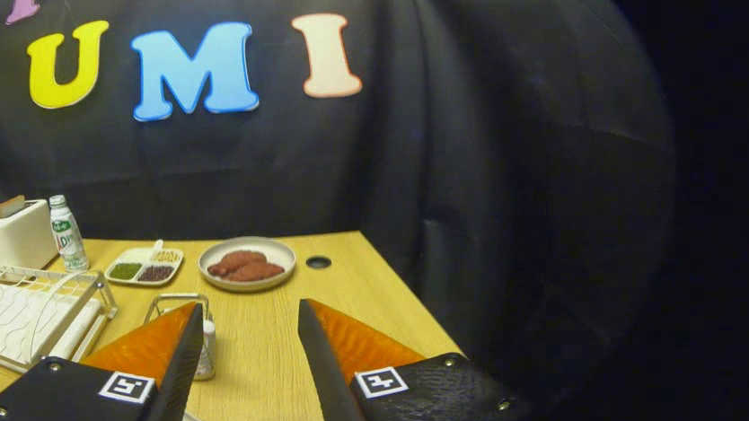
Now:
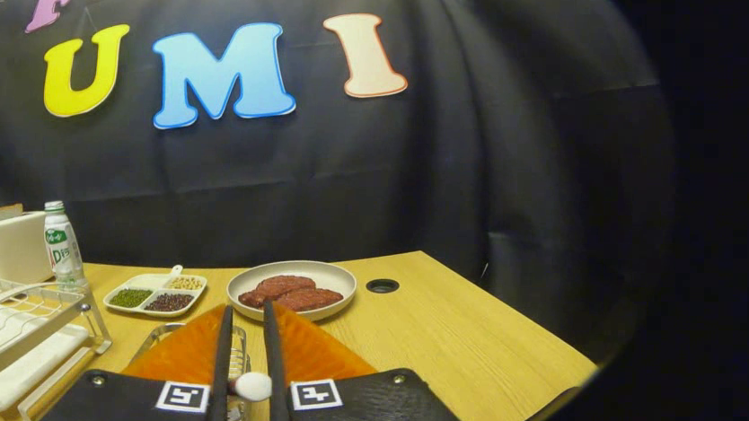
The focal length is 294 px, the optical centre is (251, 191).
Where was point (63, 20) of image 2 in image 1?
[43, 12]
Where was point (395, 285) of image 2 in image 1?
[328, 262]
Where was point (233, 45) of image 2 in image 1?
[206, 44]
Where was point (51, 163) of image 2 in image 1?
[41, 151]
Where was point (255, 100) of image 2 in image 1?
[223, 97]
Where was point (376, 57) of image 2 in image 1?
[337, 59]
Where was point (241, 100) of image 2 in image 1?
[211, 96]
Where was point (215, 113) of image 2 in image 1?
[188, 108]
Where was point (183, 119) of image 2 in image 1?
[160, 113]
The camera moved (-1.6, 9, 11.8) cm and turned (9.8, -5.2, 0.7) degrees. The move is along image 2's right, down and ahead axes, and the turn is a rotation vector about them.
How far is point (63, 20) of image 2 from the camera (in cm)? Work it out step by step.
Same point in image 1: (43, 12)
Lens distortion: too large to triangulate
Depth by eye ≈ 66.7 cm
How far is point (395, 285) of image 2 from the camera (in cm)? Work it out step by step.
Same point in image 1: (328, 262)
Lens distortion: too large to triangulate
Depth by eye ≈ 41.3 cm
